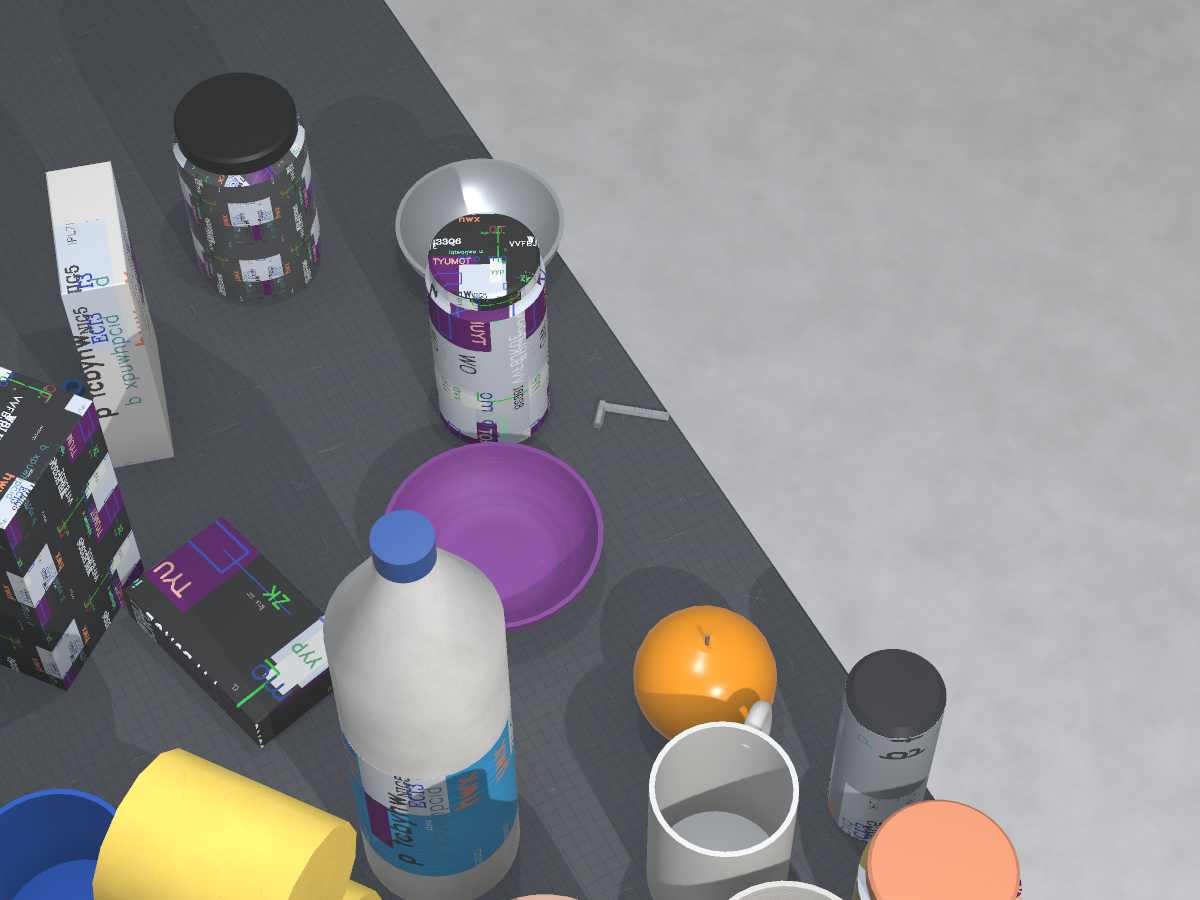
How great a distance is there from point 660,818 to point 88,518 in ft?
1.22

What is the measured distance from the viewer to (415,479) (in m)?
1.45

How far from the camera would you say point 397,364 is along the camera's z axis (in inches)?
60.49

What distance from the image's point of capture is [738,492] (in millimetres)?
2370

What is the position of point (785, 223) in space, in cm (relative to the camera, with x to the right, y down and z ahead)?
(19.9, -24.3, 256.7)

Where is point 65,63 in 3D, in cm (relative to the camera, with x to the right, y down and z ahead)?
(-37.7, -27.3, 168.8)

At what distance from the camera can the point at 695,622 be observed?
1.34 m

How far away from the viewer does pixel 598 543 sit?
1.42m

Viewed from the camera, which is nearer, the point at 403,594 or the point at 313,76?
the point at 403,594

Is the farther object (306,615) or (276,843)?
(306,615)

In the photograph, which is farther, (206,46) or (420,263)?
(206,46)

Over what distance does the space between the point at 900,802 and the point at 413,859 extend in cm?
26.5

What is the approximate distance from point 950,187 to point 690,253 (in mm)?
298

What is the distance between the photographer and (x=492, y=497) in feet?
4.82

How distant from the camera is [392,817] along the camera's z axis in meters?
1.24

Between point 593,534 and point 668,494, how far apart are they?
7.0 centimetres

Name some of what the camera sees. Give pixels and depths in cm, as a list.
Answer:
- bottle (425, 714): 114.1 cm
- box (109, 313): 137.0 cm

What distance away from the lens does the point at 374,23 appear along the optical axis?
1.71m
